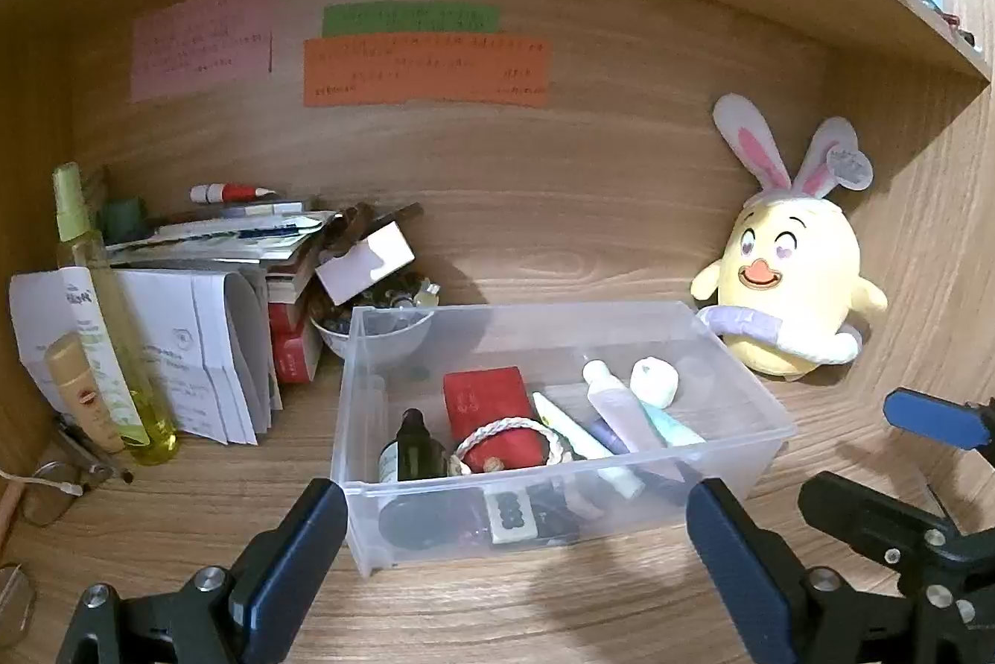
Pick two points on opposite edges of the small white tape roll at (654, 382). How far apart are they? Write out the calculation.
Real span ~ 3.9 cm
Edge pixels: (631, 373), (677, 390)
Span in the image = sqrt((677 - 631)**2 + (390 - 373)**2) = 49 px
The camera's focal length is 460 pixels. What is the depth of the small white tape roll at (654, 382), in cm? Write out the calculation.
Distance = focal length * real span / span in the image = 460 * 3.9 / 49 = 36.6 cm
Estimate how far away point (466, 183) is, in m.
0.373
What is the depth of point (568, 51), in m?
0.321
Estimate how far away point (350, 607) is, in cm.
20.0
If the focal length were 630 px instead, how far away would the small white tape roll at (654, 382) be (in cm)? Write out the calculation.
Distance = focal length * real span / span in the image = 630 * 3.9 / 49 = 50.1 cm
